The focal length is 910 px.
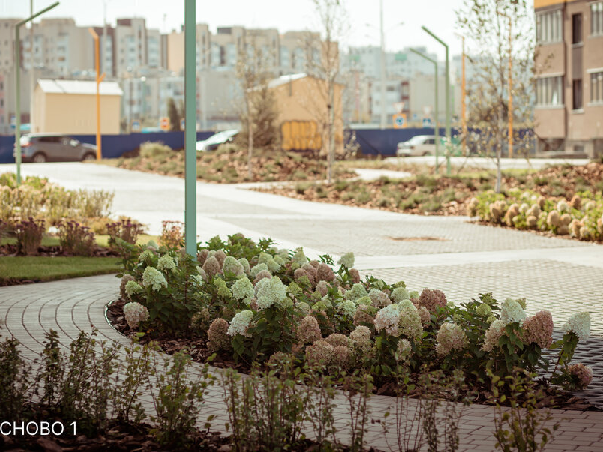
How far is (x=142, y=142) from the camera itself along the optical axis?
54.9 m

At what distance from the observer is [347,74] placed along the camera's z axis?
3732 centimetres

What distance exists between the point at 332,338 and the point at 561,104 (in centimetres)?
4440

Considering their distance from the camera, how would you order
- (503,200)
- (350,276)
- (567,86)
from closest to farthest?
(350,276)
(503,200)
(567,86)

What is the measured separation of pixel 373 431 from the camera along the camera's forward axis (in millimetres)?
5035

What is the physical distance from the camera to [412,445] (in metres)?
4.73

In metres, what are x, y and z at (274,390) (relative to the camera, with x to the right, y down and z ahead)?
(-0.13, 0.80, 4.38)

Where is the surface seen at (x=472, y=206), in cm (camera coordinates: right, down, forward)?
(380, -43, 2017)

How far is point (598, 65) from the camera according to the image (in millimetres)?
45070

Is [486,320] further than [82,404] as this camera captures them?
Yes

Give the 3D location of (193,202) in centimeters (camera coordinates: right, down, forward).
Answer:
(-105, -23, 880)

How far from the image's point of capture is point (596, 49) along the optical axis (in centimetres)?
4513

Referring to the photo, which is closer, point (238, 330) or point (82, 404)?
point (82, 404)

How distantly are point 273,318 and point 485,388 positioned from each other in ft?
5.03

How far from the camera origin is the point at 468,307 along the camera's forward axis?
631 cm

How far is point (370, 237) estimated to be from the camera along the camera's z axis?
16.9m

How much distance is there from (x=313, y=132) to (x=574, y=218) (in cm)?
3157

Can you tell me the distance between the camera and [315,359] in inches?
238

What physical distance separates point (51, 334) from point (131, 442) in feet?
2.74

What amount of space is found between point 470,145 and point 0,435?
73.6 ft

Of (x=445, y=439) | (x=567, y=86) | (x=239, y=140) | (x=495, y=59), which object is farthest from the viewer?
(x=567, y=86)

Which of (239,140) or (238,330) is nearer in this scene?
(238,330)

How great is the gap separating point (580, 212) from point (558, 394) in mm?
12186
